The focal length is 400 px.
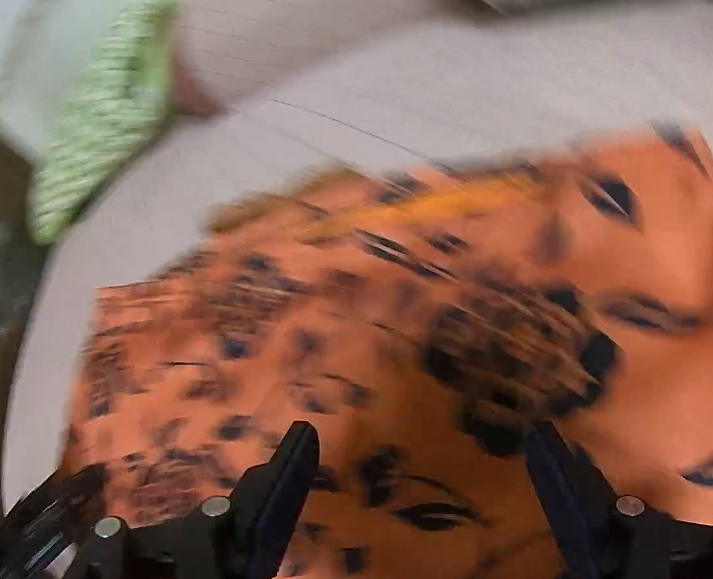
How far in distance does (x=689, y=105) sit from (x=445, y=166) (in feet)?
0.592

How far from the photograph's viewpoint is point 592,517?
0.203ft

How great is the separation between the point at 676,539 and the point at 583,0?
49.0 centimetres

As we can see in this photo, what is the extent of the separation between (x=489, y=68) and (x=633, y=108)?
13.4cm

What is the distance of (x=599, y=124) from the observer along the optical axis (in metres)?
0.206

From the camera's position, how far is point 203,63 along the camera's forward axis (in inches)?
20.86

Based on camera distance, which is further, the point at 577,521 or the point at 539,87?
the point at 539,87

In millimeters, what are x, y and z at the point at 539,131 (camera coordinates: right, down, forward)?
(111, -102, 221)

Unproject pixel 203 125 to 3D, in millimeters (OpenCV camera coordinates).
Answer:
(-238, -246, 545)

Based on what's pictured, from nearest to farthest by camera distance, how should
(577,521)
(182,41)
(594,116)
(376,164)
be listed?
(577,521)
(594,116)
(376,164)
(182,41)

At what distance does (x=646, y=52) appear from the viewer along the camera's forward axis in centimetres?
22.4

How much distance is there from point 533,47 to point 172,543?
0.398 metres

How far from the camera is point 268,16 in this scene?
45.6 cm

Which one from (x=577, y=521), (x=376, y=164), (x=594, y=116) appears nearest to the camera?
(x=577, y=521)

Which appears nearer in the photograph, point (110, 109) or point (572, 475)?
point (572, 475)

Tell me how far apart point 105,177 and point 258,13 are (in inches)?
17.69

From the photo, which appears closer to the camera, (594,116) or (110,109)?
(594,116)

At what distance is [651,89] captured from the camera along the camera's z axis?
0.202m

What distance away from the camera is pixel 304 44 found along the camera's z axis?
475mm

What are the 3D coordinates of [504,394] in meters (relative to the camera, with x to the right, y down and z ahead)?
(0.057, 0.041, 0.146)

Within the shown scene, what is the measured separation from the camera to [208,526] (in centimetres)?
6.9

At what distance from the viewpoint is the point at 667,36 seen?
0.733 ft

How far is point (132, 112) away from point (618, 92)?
72.8cm
